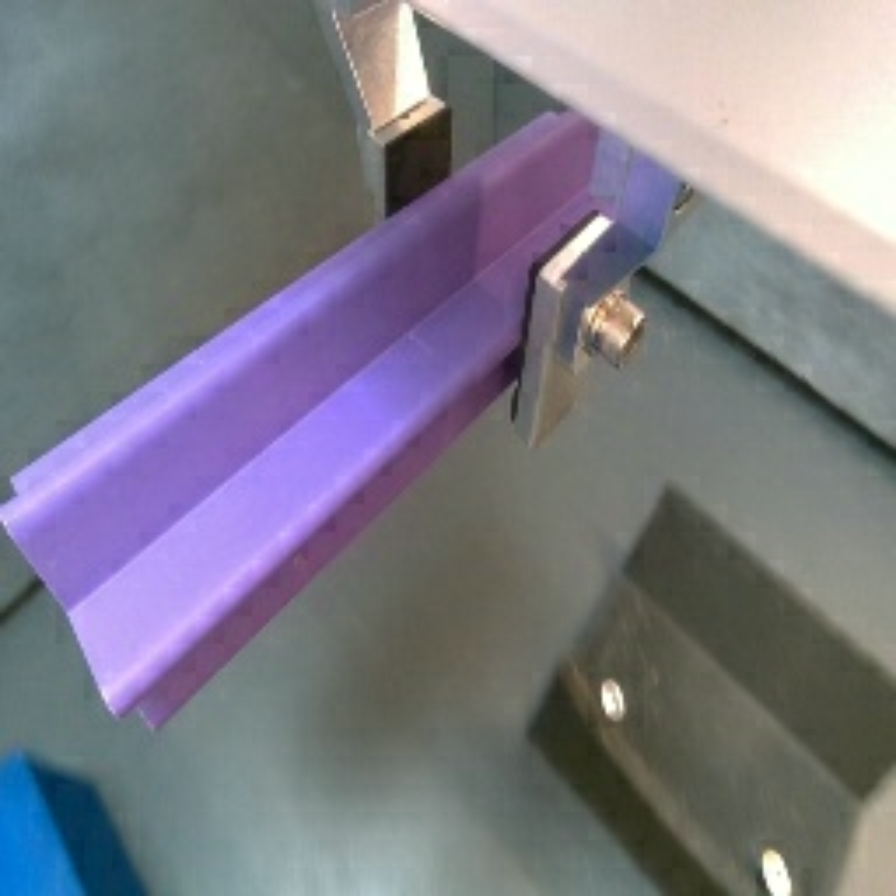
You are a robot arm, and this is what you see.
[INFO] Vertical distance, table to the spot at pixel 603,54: 9 inches
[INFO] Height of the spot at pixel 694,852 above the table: 0 inches
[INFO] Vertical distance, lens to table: 10 inches
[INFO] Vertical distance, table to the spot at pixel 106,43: 5 inches
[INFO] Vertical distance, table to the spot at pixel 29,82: 5 inches
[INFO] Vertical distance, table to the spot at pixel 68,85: 5 inches
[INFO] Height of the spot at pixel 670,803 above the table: 0 inches
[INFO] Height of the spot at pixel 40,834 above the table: 2 inches
